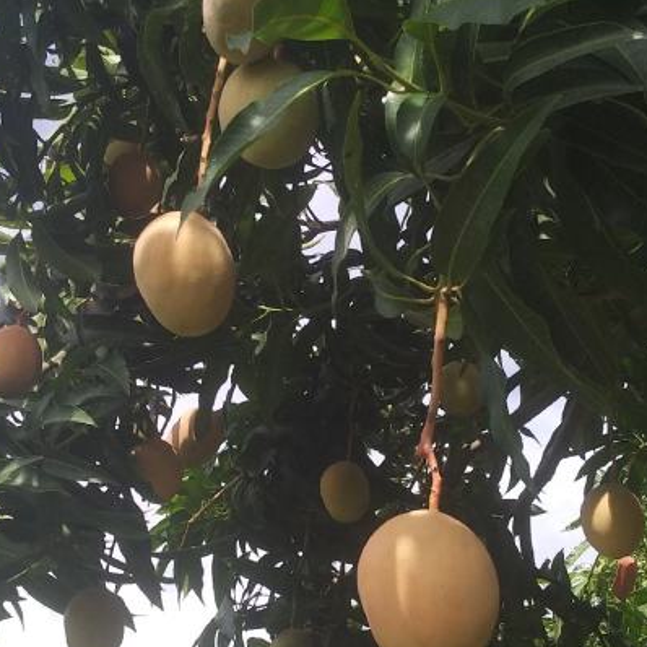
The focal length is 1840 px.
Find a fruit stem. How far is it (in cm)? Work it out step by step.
Pixel: (436, 402)
Edge pixels: (428, 509), (442, 288)
Size in the image = sqrt((442 - 428)**2 + (509 - 288)**2) = 221 px
Physical size ~ 17.2 cm
Depth = focal length * physical size / size in the image = 1840 * 17.2 / 221 = 143.2 cm
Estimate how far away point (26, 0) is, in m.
2.015
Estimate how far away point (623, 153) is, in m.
1.549
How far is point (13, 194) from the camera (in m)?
2.086
